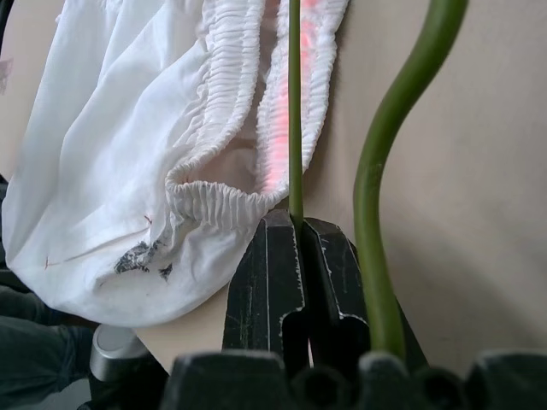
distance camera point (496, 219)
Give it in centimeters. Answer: 9.5
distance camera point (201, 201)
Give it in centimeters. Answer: 12.2
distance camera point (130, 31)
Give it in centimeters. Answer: 22.6
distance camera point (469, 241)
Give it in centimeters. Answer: 9.8
